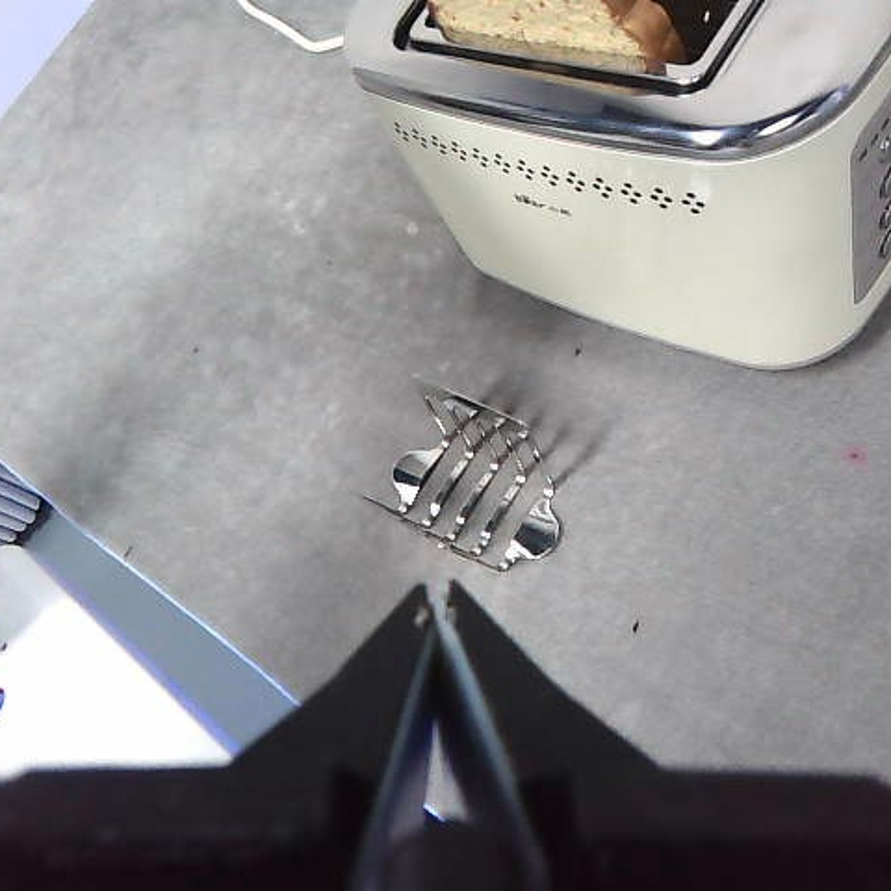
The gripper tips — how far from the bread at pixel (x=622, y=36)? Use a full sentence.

The bread at pixel (x=622, y=36) lies roughly 10.6 in from the fingertips.

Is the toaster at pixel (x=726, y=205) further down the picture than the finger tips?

No.

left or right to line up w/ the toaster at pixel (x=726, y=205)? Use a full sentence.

Compared with the jaws, the toaster at pixel (x=726, y=205) is off to the right.

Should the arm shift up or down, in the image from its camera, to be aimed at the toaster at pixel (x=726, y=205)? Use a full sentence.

In this camera frame, the fingers aim at the toaster at pixel (x=726, y=205) once they move up.

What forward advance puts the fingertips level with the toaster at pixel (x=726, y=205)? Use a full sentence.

Looking down the gripper's axis, the fingertips are behind the toaster at pixel (x=726, y=205) by 8.7 in.

